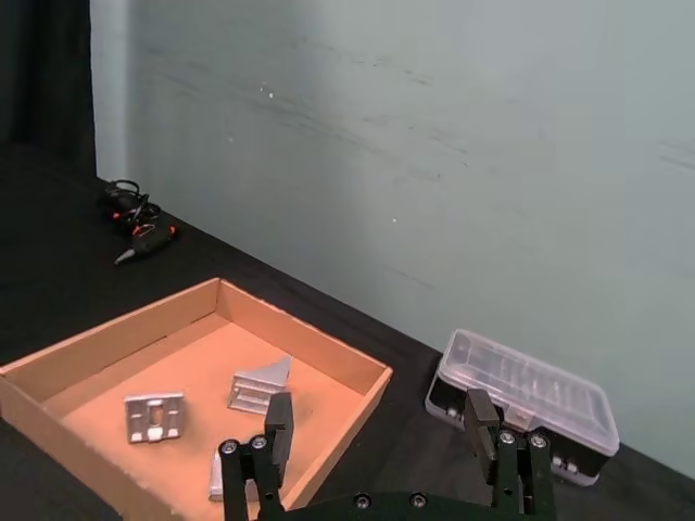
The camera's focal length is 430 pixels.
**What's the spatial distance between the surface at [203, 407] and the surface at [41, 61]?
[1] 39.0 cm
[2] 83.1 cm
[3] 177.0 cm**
2

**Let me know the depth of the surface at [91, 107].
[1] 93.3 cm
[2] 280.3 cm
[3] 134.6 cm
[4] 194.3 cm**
1

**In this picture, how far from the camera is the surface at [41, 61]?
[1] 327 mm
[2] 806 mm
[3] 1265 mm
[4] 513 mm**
2

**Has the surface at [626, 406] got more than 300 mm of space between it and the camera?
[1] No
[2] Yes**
2

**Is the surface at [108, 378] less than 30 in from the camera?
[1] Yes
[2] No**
1

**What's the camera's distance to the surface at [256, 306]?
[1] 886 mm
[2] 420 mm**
2

